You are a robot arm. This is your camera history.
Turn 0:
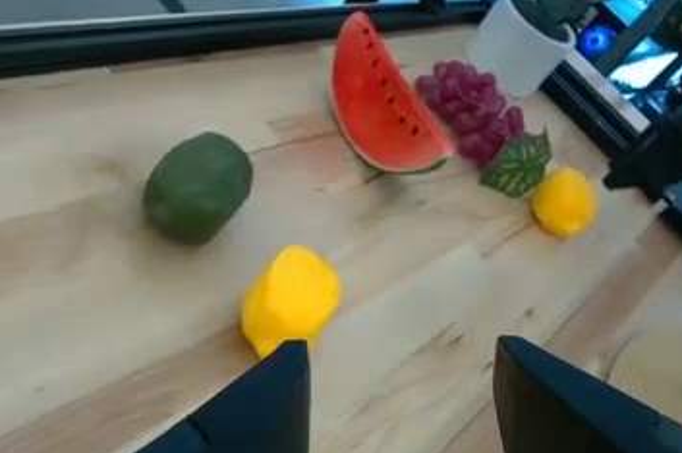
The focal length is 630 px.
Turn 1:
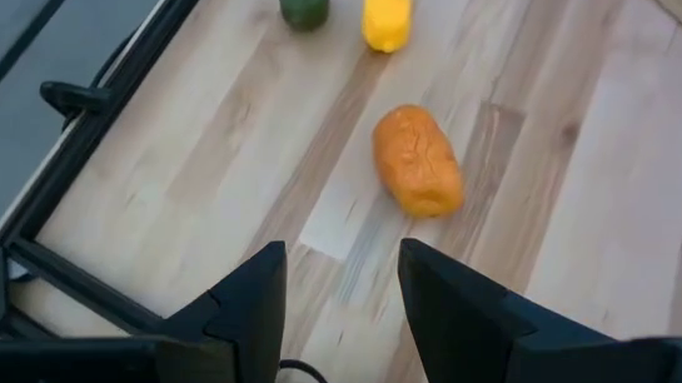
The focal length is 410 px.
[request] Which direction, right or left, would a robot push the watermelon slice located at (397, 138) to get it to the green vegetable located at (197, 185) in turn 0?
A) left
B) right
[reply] A)
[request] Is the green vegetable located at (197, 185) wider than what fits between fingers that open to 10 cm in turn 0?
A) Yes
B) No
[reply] B)
